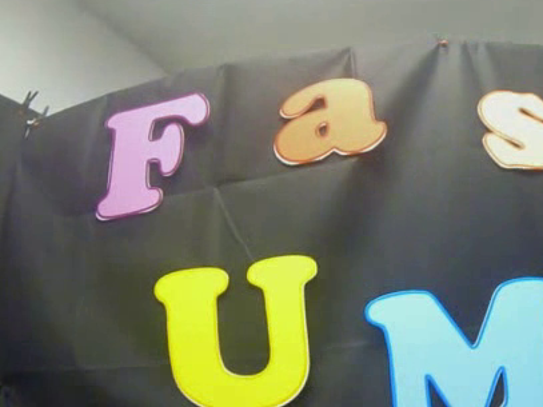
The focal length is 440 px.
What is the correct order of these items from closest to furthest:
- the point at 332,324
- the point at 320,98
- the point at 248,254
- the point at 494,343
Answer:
the point at 494,343, the point at 332,324, the point at 248,254, the point at 320,98

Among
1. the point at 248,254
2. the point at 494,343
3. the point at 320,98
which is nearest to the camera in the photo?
the point at 494,343

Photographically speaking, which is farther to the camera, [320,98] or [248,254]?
[320,98]

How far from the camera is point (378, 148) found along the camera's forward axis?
83.4 cm

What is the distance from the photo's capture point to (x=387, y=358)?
2.117 ft

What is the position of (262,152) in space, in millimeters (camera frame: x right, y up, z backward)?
(-24, 120, -905)

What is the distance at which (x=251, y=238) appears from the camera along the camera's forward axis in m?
0.82

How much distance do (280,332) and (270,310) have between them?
50mm

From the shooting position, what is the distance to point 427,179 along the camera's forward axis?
77.2 cm

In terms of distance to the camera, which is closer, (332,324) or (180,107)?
(332,324)

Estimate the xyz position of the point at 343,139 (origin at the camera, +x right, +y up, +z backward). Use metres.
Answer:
(0.134, 0.148, -0.868)

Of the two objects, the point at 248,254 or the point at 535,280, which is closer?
the point at 535,280

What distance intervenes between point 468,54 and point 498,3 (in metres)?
0.55

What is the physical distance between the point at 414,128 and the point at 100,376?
836 mm

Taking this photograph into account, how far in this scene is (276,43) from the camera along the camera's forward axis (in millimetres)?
1596

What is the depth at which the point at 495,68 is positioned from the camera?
861 mm

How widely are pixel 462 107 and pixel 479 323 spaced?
1.666ft

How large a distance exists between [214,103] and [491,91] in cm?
60.6

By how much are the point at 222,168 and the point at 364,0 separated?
36.47 inches

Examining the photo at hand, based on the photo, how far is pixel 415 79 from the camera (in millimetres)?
895

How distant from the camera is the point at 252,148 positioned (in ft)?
3.01

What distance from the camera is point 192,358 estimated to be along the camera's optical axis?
749mm

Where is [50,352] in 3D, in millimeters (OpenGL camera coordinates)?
(-526, -317, -852)
